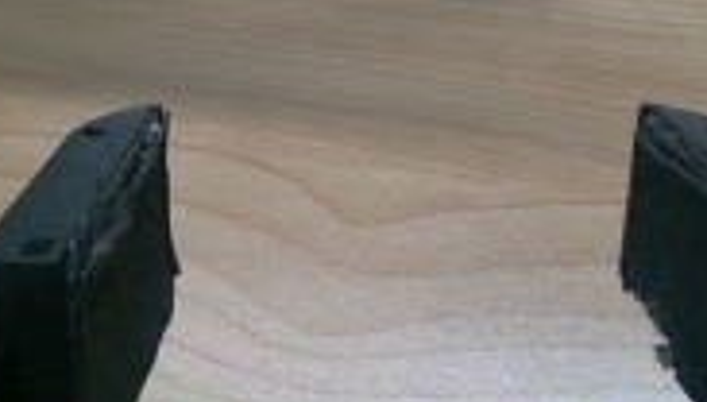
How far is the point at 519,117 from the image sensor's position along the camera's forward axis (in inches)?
7.38

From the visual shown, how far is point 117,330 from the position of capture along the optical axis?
76 mm

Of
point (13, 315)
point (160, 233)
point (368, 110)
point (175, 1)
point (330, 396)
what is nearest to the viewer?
point (13, 315)

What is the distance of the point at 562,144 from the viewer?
18.3cm

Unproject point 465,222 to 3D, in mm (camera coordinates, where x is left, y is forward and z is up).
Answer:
(-23, 176, -4)

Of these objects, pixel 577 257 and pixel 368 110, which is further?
pixel 368 110

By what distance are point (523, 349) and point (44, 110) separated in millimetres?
127

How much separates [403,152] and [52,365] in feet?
0.41

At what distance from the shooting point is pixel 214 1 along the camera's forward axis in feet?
0.72

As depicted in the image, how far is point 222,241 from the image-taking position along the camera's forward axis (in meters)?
0.18

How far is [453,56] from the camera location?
199mm

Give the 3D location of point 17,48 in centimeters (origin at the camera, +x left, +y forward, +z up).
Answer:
(8.9, 21.8, 4.1)

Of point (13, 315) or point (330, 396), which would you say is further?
point (330, 396)

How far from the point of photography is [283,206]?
0.18 m

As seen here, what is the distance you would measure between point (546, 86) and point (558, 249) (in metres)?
0.04

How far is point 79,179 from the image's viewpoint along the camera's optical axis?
0.261 ft

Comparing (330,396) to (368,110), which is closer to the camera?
(330,396)

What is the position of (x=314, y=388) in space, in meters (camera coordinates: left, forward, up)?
(0.007, 0.161, -0.035)

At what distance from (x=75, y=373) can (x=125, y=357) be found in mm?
12

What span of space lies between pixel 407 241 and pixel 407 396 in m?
0.03

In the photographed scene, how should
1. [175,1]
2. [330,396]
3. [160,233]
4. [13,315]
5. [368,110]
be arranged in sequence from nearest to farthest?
1. [13,315]
2. [160,233]
3. [330,396]
4. [368,110]
5. [175,1]

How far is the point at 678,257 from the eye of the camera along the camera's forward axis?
0.09 m
